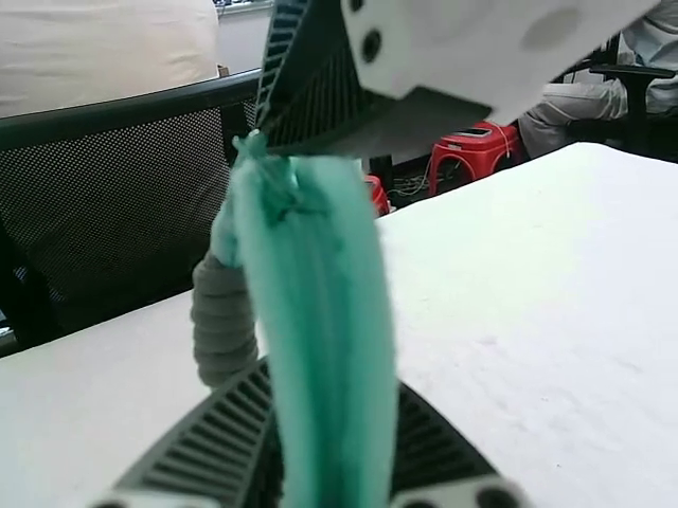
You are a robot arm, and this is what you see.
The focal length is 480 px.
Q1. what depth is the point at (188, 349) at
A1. About 0.401 m

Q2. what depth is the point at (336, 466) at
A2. About 0.093 m

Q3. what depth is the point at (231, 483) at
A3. About 0.084 m

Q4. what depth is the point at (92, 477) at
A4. About 0.312 m

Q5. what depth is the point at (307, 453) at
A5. About 0.093 m

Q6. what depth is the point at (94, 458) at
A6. About 0.325 m

